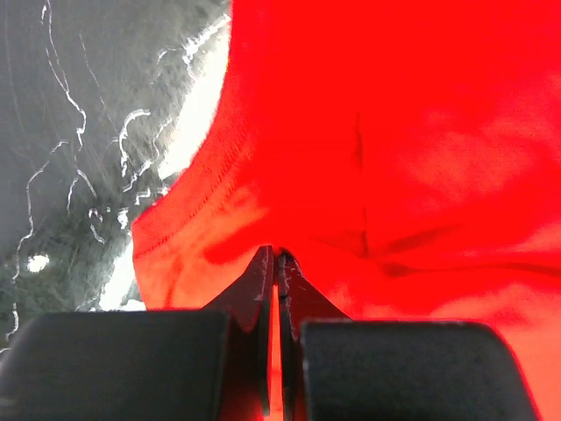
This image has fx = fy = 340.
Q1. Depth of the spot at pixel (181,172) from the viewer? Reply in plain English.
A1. 17.4cm from the camera.

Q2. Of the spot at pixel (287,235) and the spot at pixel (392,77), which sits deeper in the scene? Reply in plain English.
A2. The spot at pixel (287,235).

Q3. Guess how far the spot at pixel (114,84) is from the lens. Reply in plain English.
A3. Around 15.5cm.

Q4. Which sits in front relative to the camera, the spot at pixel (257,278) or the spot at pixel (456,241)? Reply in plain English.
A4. It's the spot at pixel (257,278).

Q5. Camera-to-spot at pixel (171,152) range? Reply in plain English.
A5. Somewhere near 16.9cm.

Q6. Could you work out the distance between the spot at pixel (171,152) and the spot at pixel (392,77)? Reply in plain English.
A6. It comes to 10.6cm.

